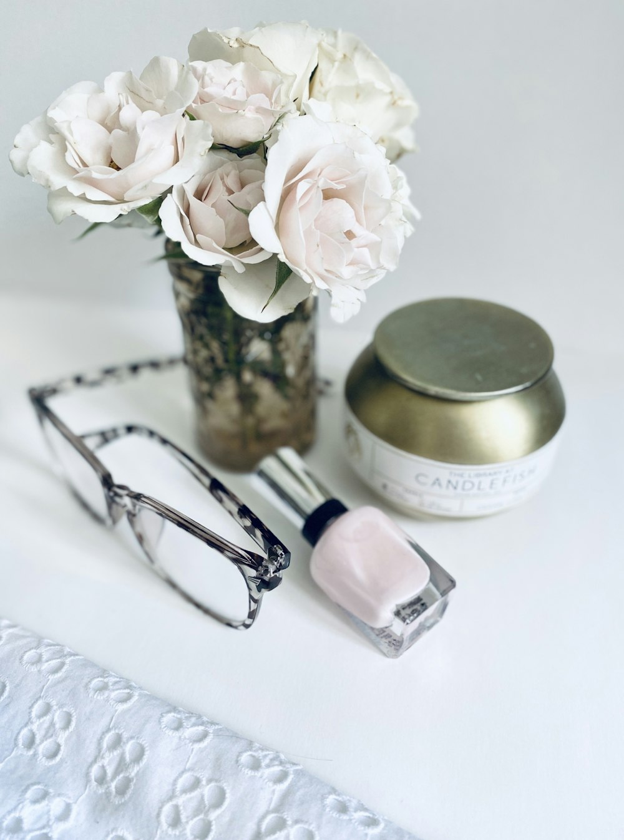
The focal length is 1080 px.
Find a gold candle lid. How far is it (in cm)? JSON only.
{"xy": [462, 348], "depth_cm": 47.5}
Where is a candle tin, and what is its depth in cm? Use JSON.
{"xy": [454, 408], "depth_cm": 45.3}
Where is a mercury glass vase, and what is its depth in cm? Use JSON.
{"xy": [244, 372], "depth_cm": 48.7}
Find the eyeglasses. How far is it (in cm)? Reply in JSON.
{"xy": [160, 523], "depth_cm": 47.5}
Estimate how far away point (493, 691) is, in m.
0.433
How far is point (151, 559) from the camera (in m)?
0.483
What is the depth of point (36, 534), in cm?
49.8
